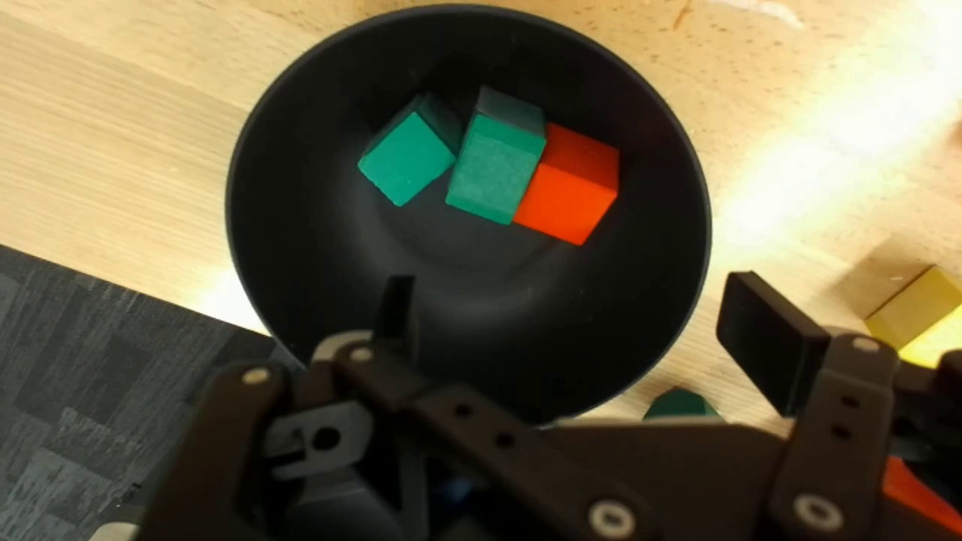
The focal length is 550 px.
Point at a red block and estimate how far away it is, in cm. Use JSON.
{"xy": [570, 194], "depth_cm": 20.6}
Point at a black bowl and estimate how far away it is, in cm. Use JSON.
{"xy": [458, 279], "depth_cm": 26.8}
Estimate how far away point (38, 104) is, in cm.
26.1
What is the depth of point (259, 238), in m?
0.21
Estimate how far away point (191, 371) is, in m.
1.39
